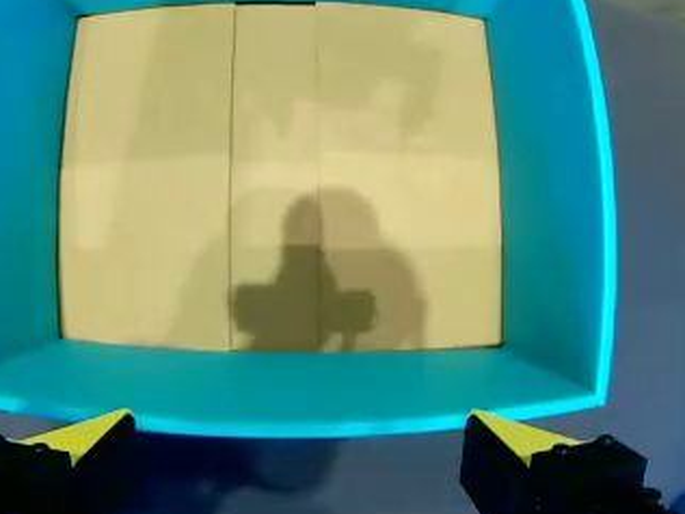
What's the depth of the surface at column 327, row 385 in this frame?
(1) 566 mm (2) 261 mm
(2)
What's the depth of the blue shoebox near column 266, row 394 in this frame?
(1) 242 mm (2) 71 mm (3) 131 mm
(1)
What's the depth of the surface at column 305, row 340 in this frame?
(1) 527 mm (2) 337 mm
(2)
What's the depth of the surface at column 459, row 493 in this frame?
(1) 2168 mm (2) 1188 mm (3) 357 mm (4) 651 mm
(3)
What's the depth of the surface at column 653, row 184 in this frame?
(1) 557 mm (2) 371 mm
(2)
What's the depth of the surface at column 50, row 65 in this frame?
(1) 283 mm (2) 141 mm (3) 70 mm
(1)
